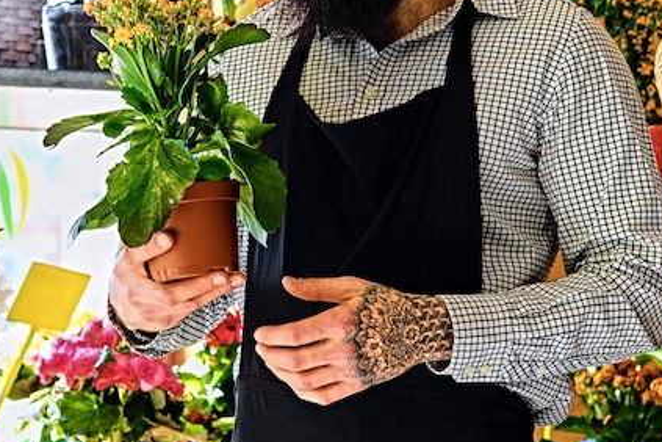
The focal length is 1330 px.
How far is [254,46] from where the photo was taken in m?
1.94

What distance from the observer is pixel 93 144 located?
3.14m

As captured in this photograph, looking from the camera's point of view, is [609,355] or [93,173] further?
[93,173]

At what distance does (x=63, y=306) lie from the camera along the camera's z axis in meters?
2.01

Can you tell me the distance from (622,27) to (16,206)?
142 cm

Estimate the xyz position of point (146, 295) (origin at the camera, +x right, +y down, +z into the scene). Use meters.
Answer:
(-0.22, 0.09, 1.55)

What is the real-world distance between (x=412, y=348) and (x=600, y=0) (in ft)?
3.99

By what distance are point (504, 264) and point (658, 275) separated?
202mm

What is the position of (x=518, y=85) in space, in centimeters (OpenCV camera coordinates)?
(24, -17, 172)

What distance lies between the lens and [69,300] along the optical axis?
202 cm

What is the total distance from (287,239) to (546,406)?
16.0 inches

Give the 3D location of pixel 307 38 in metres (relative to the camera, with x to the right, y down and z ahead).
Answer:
(-0.03, -0.26, 1.90)

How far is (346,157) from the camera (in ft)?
5.73

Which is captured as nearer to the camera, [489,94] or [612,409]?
[489,94]

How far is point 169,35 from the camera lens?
1.47 meters

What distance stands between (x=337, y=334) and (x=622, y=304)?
1.19ft

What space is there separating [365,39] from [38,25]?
1.88 ft

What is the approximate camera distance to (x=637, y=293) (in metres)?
1.59

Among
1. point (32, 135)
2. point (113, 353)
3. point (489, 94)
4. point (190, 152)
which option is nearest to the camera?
point (190, 152)

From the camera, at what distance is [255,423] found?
1762 millimetres

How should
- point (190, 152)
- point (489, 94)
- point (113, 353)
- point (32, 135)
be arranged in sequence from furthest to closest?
point (32, 135) > point (113, 353) > point (489, 94) > point (190, 152)

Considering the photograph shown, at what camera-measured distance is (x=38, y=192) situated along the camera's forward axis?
308cm
